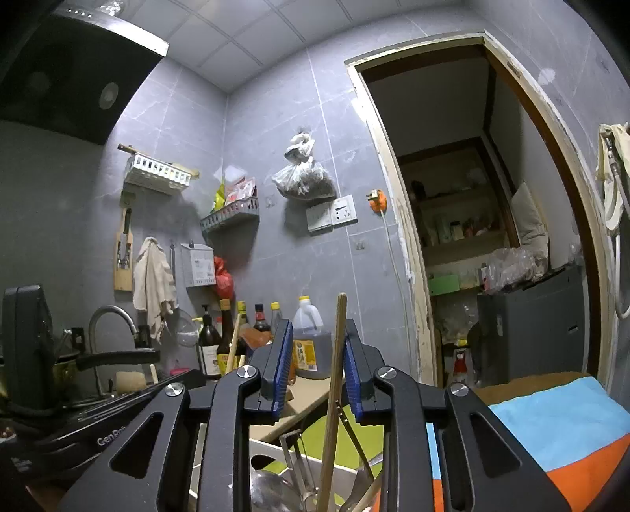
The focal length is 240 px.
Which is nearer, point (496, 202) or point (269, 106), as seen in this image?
point (269, 106)

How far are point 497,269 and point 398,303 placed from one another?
0.681 meters

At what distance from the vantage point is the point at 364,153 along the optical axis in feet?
2.429

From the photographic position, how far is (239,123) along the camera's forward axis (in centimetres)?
108.0

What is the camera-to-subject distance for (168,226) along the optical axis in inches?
31.24

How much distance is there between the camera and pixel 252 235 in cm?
93.1

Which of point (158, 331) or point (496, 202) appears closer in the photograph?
point (158, 331)

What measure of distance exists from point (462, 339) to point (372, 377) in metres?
1.831

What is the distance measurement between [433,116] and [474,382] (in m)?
1.876

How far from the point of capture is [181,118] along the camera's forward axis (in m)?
0.880

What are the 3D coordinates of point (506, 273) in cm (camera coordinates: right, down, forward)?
(91.6, 5.0, 87.2)

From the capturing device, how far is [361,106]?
76.1 cm

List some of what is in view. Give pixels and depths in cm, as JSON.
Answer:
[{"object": "white holder", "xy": [276, 449], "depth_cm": 13.6}]

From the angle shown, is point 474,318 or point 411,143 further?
point 411,143

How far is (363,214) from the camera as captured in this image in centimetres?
72.4

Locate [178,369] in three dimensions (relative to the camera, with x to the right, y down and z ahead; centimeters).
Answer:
(-46.6, 36.8, 68.5)

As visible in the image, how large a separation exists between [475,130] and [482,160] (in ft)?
0.889

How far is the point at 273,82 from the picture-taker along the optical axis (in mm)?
1007
